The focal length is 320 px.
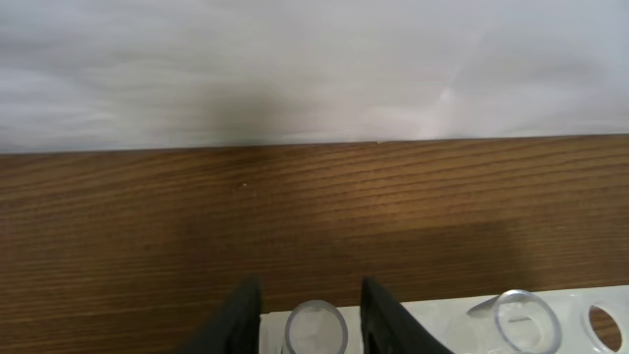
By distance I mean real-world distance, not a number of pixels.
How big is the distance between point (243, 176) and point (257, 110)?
53 millimetres

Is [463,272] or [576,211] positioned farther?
[576,211]

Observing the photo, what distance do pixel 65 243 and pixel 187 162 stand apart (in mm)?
100

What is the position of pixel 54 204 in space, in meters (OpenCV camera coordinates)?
(-0.191, 0.020, 0.238)

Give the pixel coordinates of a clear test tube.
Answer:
[314,330]

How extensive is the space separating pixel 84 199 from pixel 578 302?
36.6cm

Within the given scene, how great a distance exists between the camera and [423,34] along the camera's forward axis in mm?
191

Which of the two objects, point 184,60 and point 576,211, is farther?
point 576,211

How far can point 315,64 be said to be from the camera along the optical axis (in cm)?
20.4

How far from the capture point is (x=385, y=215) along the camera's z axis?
241 millimetres

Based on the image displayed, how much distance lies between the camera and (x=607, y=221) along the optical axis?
0.252 meters

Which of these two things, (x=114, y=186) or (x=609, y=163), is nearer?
(x=114, y=186)

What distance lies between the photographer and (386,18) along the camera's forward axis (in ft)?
0.587

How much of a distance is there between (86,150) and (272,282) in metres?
0.191

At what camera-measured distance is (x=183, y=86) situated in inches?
8.34

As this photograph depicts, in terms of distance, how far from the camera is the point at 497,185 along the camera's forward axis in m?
0.263

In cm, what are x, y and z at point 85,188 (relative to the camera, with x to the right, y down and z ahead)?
(-17.2, 0.8, 24.5)

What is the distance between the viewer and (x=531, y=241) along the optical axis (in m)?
0.239
